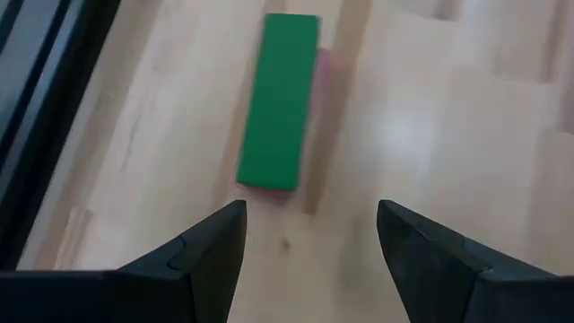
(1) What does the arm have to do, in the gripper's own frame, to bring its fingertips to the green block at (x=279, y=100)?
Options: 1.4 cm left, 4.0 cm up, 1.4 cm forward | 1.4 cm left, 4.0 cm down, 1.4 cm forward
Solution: 1.4 cm left, 4.0 cm up, 1.4 cm forward
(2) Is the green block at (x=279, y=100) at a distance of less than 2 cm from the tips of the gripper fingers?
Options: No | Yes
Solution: No
